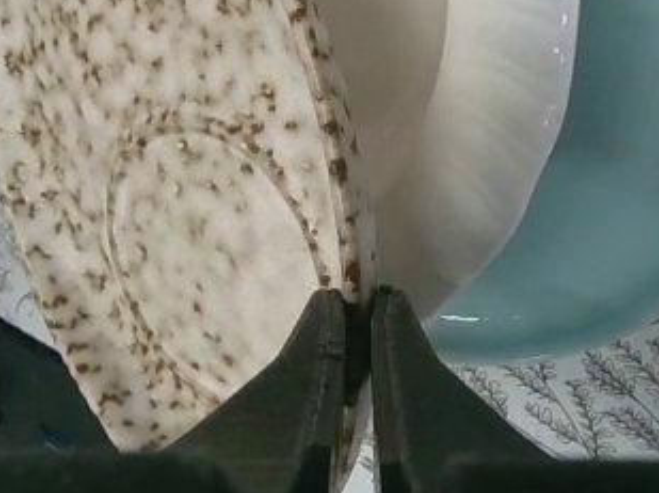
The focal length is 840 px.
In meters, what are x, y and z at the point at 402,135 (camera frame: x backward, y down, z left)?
(-0.168, -0.022, -0.015)

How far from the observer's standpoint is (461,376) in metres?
0.25

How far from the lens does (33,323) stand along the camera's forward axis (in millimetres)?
427

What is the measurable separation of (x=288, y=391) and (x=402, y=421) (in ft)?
0.05

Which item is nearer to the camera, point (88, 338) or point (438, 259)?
point (438, 259)

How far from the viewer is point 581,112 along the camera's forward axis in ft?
0.59

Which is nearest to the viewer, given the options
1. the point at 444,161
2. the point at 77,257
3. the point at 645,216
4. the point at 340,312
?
the point at 340,312

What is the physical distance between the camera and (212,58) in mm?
160

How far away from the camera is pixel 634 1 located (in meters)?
0.16

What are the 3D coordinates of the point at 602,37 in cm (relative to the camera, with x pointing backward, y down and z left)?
(-16.9, -4.3, -5.7)

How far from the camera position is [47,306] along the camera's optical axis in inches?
8.36

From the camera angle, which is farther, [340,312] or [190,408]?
[190,408]

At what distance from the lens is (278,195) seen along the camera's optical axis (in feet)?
0.52

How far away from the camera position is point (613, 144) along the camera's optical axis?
0.584 ft

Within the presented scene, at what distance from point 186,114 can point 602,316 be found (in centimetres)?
10.4

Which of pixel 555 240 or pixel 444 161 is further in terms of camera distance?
pixel 555 240

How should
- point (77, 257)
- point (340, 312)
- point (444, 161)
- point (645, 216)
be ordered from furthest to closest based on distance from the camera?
1. point (77, 257)
2. point (645, 216)
3. point (444, 161)
4. point (340, 312)

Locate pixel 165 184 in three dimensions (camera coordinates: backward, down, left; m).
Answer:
(-0.181, -0.013, 0.035)

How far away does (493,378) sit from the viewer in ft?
0.79

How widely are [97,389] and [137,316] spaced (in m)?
0.02

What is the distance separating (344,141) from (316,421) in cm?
5.7

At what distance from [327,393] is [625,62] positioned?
0.11 metres

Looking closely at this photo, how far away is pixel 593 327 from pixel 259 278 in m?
0.08
